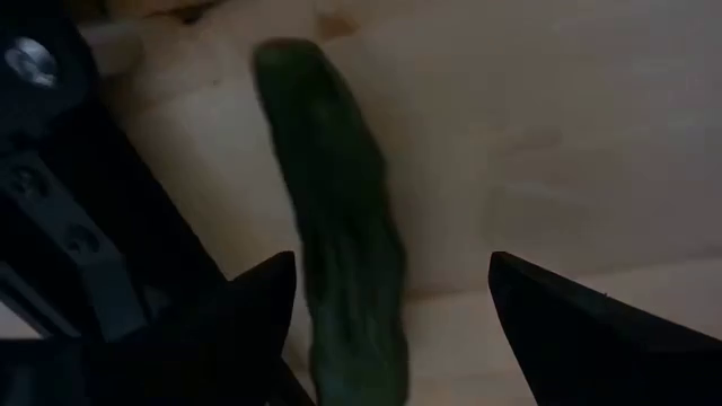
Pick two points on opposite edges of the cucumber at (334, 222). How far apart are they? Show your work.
Actual size ≈ 2.8 cm
Edge pixels: (297, 230), (392, 212)
Size in pixels = √((392 − 297)² + (230 − 212)²) = 97 px
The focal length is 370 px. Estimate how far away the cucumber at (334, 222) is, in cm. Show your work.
Depth = focal length × actual size ÷ size in pixels = 370 × 2.8 ÷ 97 = 10.7 cm
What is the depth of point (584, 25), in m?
0.081
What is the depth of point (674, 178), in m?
0.098
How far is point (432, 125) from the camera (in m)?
0.098
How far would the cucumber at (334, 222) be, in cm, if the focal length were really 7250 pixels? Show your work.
Depth = focal length × actual size ÷ size in pixels = 7250 × 2.8 ÷ 97 = 209.3 cm
